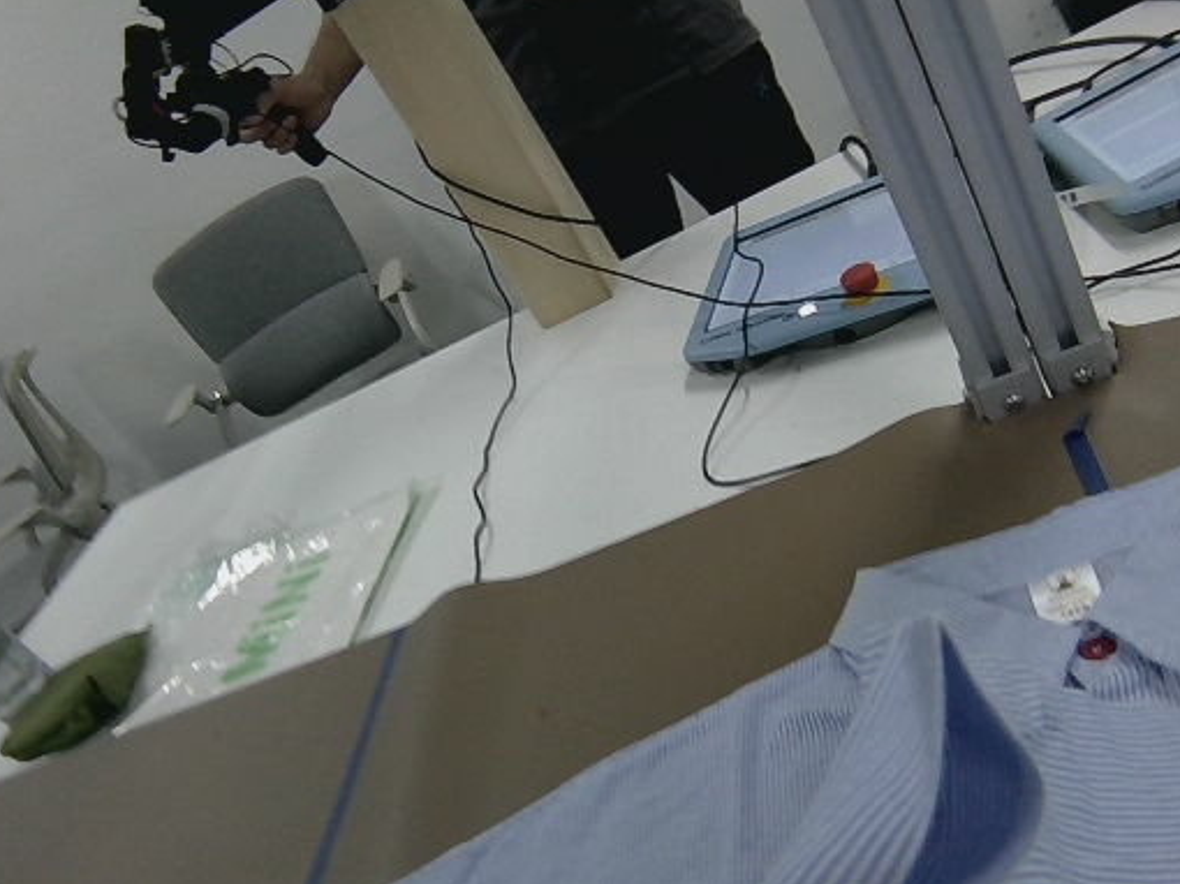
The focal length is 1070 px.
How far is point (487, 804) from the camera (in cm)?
50.0
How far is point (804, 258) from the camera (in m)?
0.952
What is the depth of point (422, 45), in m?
1.061
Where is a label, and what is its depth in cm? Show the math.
Position in the image: (1063, 598)
Edge pixels: (1034, 607), (1100, 585)
Size in pixels = sqrt((1100 - 1034)**2 + (607 - 585)**2) = 70 px
Physical size ~ 2.6 cm
Distance from the camera = focal length * physical size / size in pixels = 1070 * 2.6 / 70 = 39.7 cm
